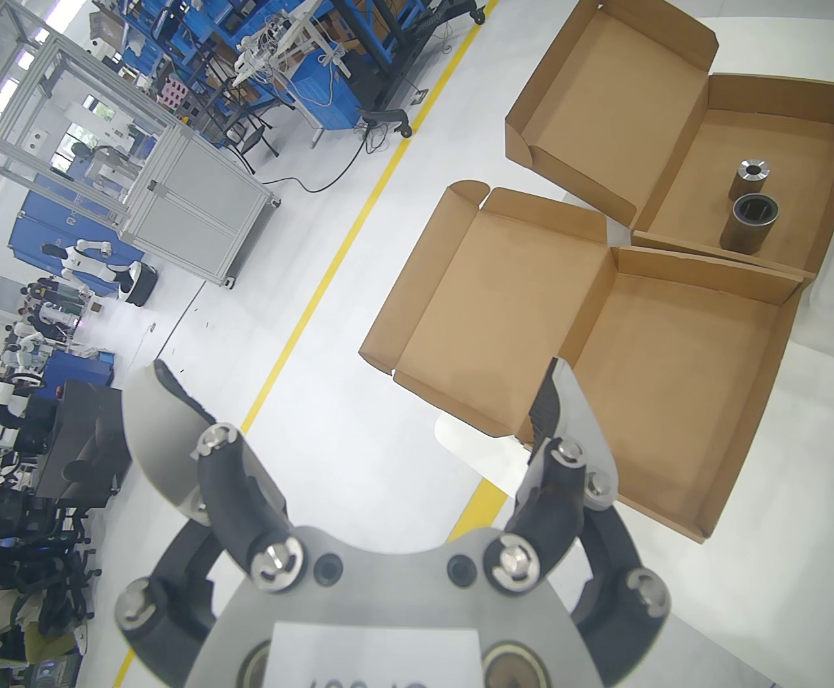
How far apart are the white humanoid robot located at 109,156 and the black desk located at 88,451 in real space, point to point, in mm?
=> Around 2005 millimeters.
